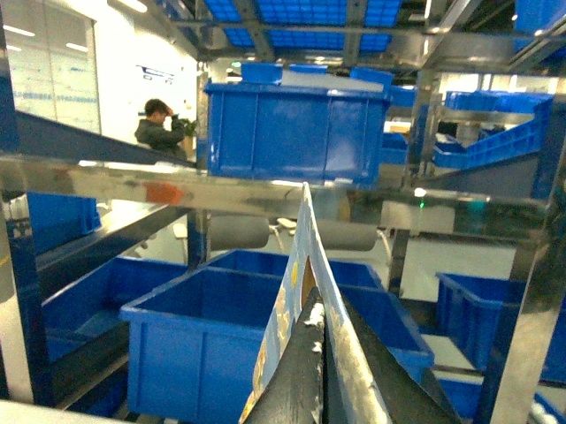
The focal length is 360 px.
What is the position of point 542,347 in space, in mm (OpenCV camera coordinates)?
(272, 138, 381)

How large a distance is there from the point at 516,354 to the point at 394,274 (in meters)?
0.702

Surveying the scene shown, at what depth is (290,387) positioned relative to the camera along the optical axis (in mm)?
64

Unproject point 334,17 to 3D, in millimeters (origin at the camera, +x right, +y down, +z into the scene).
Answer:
(99, -468, 805)

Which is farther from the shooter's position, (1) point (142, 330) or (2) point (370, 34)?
(2) point (370, 34)

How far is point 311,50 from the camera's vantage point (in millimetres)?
958

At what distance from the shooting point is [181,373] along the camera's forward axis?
1.757 ft

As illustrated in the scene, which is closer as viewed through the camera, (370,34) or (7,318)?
(7,318)

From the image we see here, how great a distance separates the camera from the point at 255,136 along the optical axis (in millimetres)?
663

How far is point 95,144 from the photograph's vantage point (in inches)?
26.44

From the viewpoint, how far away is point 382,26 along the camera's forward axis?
0.821 meters

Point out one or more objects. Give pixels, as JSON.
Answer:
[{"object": "person", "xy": [160, 128]}]

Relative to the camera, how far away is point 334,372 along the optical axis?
0.260 feet

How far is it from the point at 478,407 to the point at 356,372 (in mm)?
483

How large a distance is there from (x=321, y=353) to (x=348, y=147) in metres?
0.605

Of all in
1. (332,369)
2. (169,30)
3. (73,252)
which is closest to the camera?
(332,369)

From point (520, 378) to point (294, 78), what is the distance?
1.875ft

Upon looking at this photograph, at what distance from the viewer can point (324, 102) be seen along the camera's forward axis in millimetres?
640
